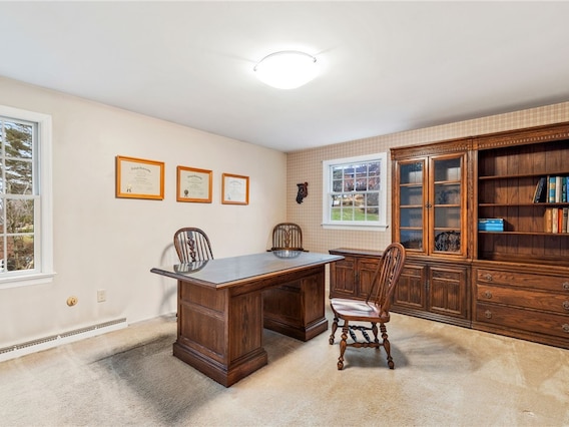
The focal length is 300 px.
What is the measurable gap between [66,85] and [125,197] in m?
1.17

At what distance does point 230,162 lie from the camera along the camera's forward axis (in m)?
4.42

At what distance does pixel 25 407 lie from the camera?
179 cm

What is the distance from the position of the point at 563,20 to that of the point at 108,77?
318 centimetres

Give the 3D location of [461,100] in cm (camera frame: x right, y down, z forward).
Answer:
(176, -112, 303)

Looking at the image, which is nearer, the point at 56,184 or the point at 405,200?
the point at 56,184

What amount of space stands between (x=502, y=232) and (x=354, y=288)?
1.81m

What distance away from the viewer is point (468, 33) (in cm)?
192

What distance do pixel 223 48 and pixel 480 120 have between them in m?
3.12

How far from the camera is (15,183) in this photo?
2567mm

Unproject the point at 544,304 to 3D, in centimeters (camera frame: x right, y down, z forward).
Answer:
(245, 86, 292)

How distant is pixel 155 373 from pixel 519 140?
13.0 ft

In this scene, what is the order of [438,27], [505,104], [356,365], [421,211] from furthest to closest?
[421,211] → [505,104] → [356,365] → [438,27]

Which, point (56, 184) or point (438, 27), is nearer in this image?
point (438, 27)

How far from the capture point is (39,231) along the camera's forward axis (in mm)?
2650

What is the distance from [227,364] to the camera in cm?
209

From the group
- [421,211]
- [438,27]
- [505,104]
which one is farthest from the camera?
[421,211]

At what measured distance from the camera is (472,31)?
1.90 metres

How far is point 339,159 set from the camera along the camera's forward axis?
15.7 ft

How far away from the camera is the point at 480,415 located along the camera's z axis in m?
1.85

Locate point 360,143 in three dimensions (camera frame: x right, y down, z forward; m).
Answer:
(1.14, -1.05, 4.54)

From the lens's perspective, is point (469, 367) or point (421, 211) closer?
point (469, 367)

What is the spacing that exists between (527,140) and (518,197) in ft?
2.16
